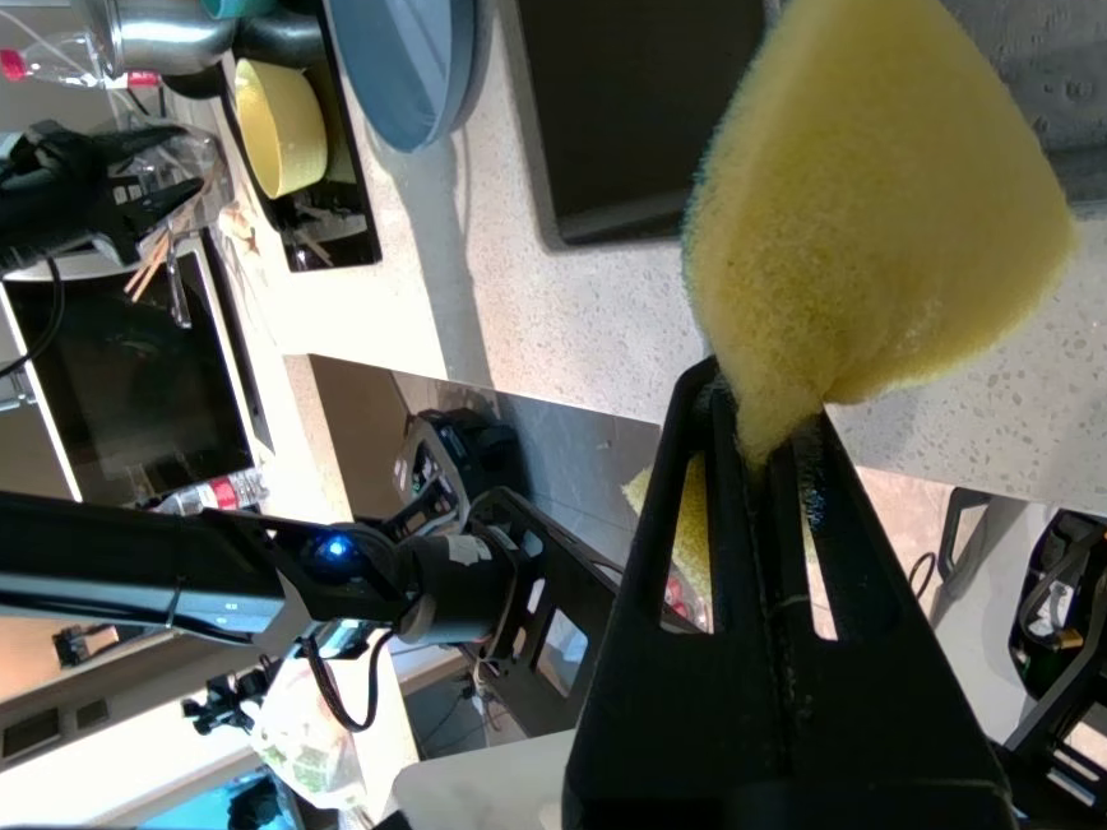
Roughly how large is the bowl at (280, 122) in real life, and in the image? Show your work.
Actual size ≈ 11.4 cm
Edges: (265, 64), (298, 189)
Size in the image = √((298 - 265)² + (189 - 64)²) = 129 px
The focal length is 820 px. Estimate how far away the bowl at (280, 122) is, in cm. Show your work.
Distance from the camera = focal length × actual size / size in the image = 820 × 11.4 / 129 = 72.5 cm
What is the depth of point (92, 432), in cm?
126.1
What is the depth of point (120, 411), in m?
1.27
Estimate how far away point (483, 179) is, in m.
0.55
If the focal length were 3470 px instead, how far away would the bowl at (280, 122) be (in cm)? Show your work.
Distance from the camera = focal length × actual size / size in the image = 3470 × 11.4 / 129 = 306.7 cm
